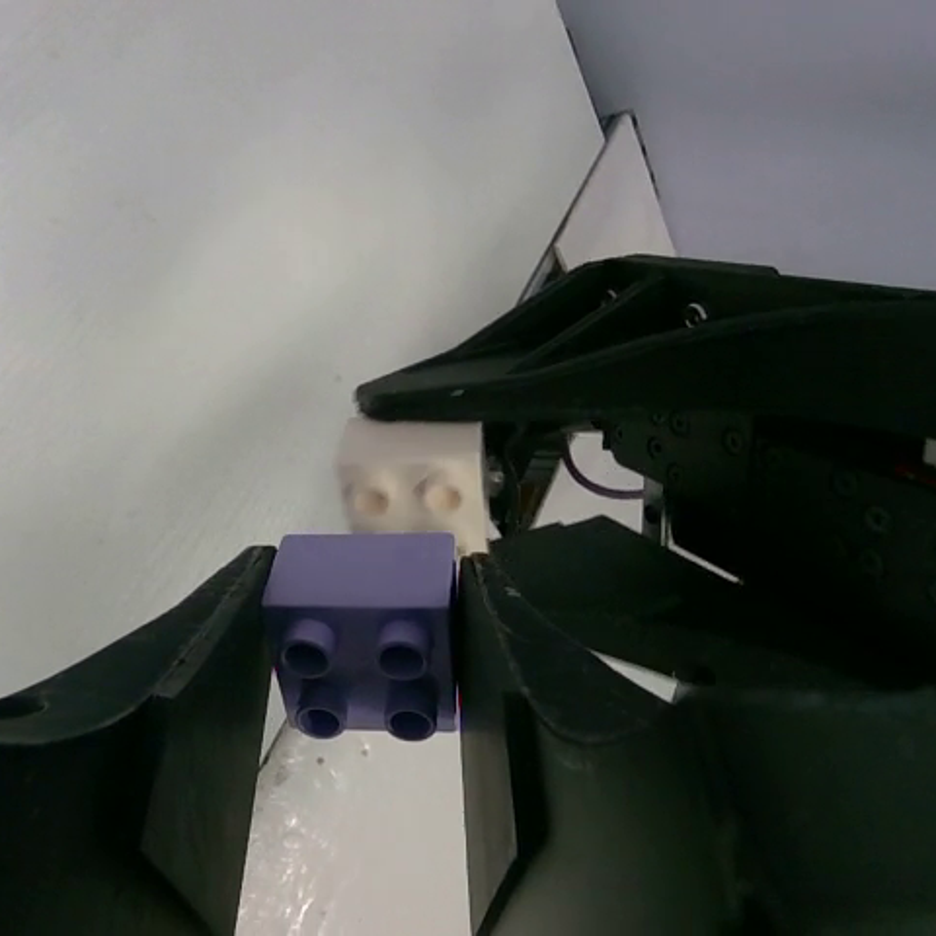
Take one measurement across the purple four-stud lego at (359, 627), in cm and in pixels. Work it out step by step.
Real size ≈ 3.4 cm
Endpoints: (359, 535), (359, 730)
Size in the image = 730 - 535 = 195 px
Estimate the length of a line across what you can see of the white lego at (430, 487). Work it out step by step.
Real size ≈ 3.2 cm
Endpoints: (338, 482), (484, 490)
Size in the image = sqrt((484 - 338)^2 + (490 - 482)^2) = 146 px
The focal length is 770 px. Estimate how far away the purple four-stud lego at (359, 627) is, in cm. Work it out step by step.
Distance = focal length * real size / size in the image = 770 * 3.4 / 195 = 13.4 cm
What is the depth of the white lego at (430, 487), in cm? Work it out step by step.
Distance = focal length * real size / size in the image = 770 * 3.2 / 146 = 16.9 cm
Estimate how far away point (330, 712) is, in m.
0.13
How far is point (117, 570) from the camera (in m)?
0.32
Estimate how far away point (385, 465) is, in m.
0.16
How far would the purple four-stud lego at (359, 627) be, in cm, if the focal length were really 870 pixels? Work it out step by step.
Distance = focal length * real size / size in the image = 870 * 3.4 / 195 = 15.2 cm
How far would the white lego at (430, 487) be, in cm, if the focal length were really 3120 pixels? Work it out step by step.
Distance = focal length * real size / size in the image = 3120 * 3.2 / 146 = 68.4 cm
